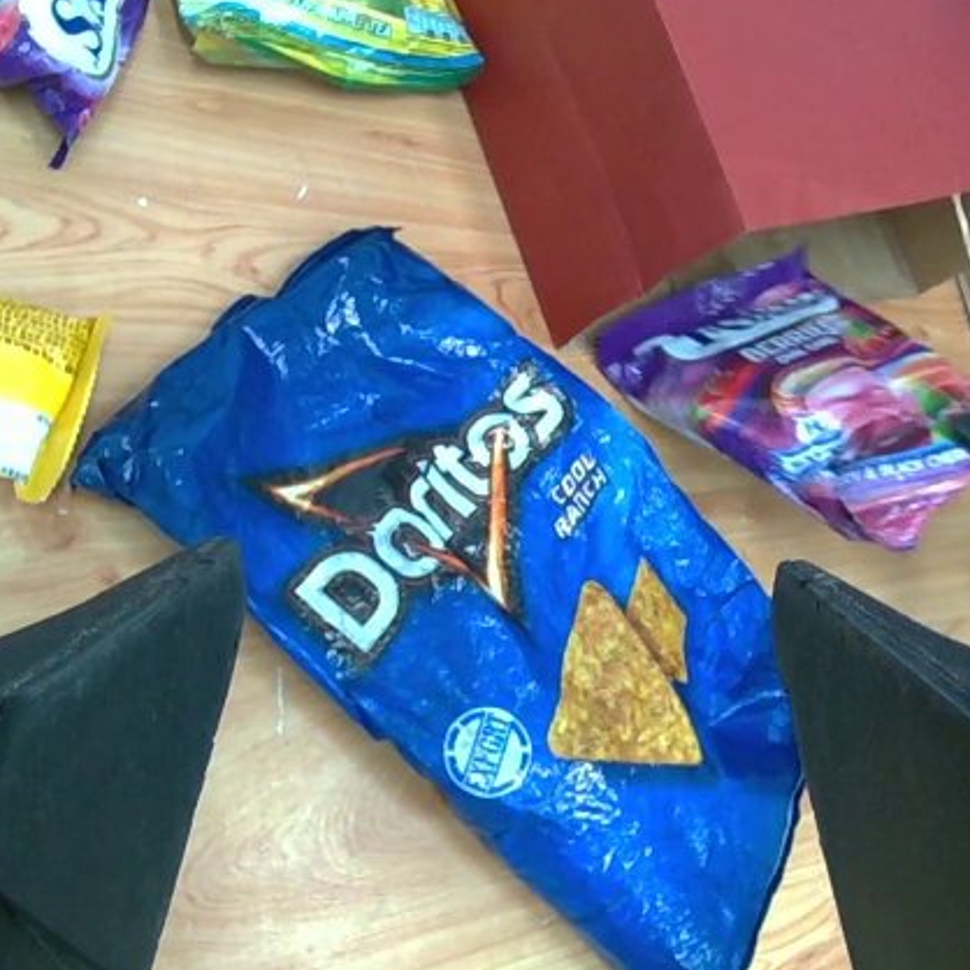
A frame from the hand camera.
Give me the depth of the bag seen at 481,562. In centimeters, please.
32.7 centimeters

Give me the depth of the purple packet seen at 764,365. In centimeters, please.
38.2 centimeters

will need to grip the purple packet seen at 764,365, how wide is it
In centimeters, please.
14.0 centimeters

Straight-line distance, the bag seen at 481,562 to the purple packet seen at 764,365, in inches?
5.9 inches

